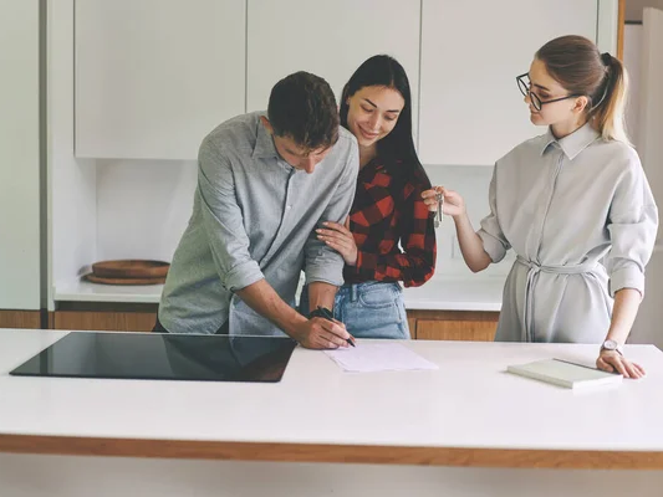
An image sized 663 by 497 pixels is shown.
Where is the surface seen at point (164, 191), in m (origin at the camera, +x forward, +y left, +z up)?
(3.80, 0.74, 0.25)

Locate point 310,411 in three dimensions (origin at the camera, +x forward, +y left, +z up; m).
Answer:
(1.49, 0.04, -0.29)

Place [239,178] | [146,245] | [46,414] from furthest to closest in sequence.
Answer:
[146,245]
[239,178]
[46,414]

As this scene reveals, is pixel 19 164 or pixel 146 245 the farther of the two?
pixel 146 245

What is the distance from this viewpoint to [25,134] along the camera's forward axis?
3165mm

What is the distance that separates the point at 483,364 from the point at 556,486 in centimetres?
42

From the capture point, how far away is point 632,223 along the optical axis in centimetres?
200

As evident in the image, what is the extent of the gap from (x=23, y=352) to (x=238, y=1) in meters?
1.87

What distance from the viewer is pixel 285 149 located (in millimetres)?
1912

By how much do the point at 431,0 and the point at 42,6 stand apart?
1.46 m

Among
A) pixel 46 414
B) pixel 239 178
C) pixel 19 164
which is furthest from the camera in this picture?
pixel 19 164

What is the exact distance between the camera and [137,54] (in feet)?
11.0

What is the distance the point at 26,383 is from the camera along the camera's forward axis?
1.65 m

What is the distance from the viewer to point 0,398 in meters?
1.55

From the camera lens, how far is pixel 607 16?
3240mm

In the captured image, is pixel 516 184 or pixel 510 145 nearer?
pixel 516 184

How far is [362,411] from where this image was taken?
59.2 inches

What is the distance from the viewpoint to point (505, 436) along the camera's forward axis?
4.54 feet

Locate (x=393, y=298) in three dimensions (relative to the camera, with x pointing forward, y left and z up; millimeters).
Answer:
(2299, -168, -136)

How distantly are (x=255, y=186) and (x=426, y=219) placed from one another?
0.48m

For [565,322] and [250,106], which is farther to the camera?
[250,106]

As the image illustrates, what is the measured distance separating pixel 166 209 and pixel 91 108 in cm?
61

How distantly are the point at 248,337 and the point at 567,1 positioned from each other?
6.53 ft
